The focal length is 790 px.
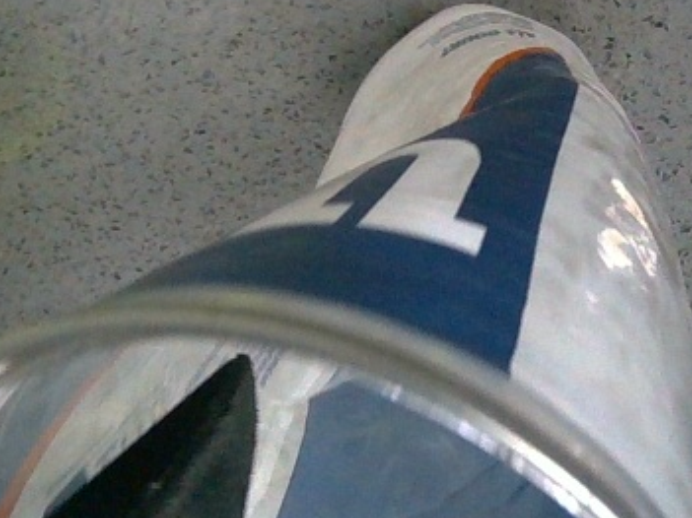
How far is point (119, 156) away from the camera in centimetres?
29.0

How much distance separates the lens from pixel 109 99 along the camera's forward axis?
28.3cm

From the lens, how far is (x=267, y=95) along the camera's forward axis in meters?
0.269

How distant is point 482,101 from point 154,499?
136 millimetres

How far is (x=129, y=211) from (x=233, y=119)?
0.055m

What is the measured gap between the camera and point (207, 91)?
274 millimetres

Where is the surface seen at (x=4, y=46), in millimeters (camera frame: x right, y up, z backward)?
(-119, 75, -286)

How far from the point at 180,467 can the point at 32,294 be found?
257 millimetres

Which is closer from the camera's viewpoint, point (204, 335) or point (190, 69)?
point (204, 335)

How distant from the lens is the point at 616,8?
0.772 ft

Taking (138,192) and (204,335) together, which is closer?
(204,335)

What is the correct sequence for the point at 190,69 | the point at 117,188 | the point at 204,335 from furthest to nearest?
the point at 117,188 > the point at 190,69 > the point at 204,335

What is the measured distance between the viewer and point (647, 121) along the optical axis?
0.798ft

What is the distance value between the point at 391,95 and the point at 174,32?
0.087 metres

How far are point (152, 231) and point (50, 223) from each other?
0.040 m

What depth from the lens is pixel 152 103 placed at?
0.280 m

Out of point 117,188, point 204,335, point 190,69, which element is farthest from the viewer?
point 117,188

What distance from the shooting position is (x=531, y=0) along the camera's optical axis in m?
0.240

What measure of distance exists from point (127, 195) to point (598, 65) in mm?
171

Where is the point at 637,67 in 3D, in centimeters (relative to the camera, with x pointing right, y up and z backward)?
(9.2, 6.1, -23.9)

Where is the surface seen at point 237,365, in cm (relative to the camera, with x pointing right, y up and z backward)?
(-1.3, -1.3, -9.6)

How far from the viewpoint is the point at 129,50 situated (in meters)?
0.276
